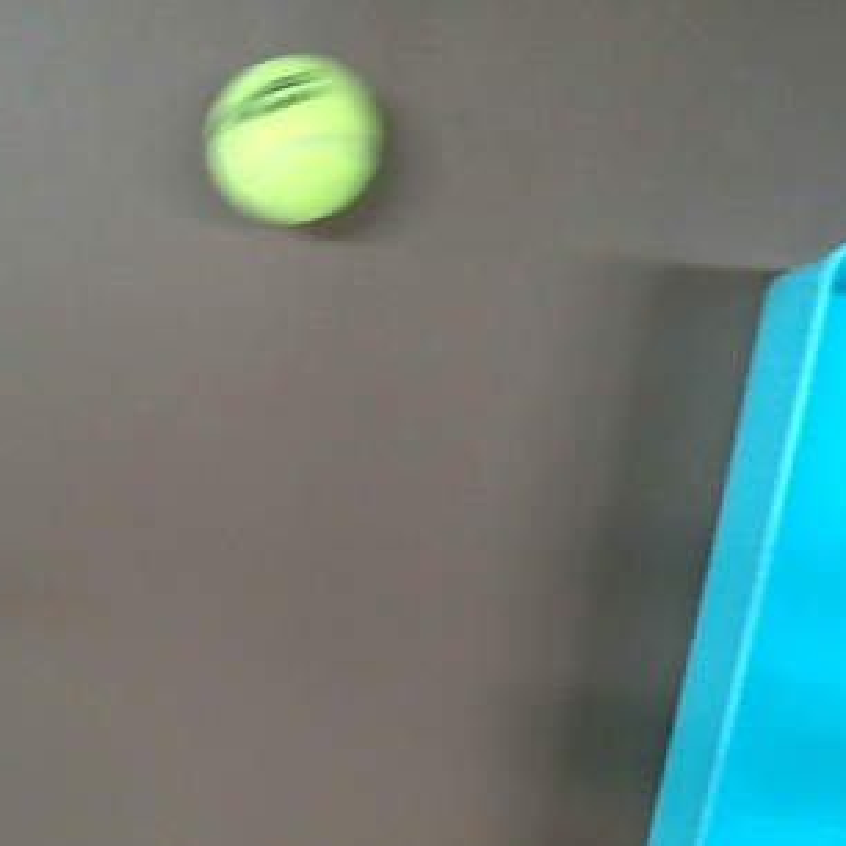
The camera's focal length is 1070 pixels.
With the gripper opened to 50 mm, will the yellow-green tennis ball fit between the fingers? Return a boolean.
false
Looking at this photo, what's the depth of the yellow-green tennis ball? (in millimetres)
approximately 436 mm
